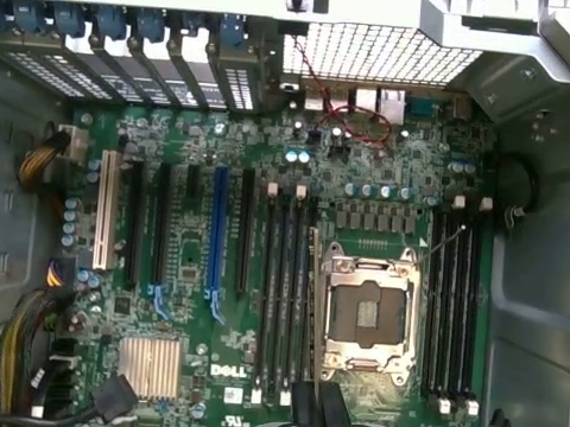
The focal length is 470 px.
is the CPU socket seen at (x=363, y=311) closer than 50 cm to the camera -> yep
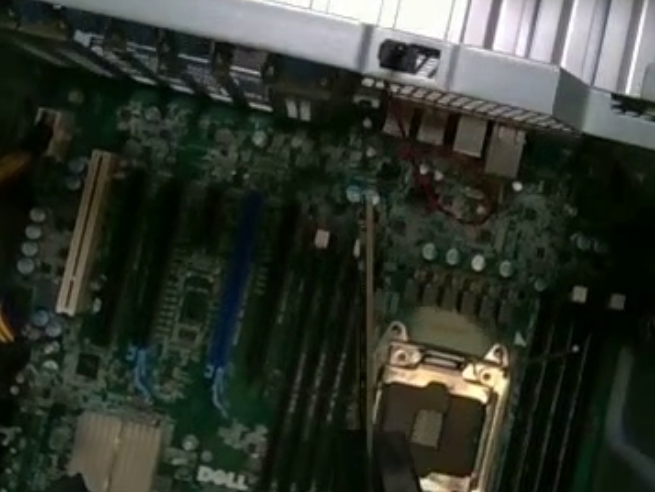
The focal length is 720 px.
is the CPU socket seen at (x=437, y=404) closer than 69 cm to the camera -> yep
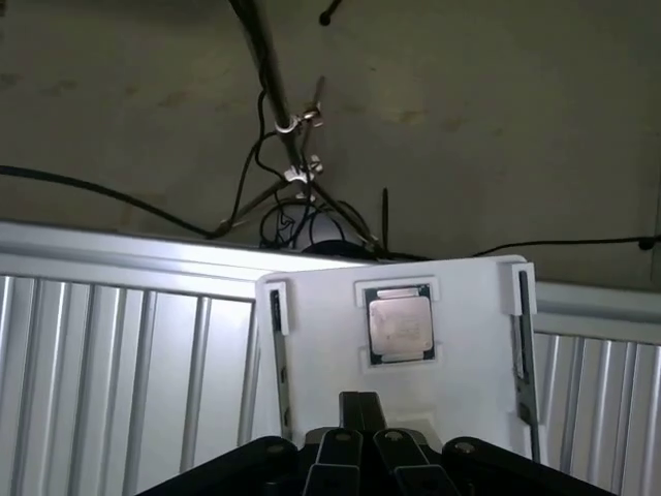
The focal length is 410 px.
is the ram seen at (x=524, y=346) closer than 10 cm to the camera -> nope
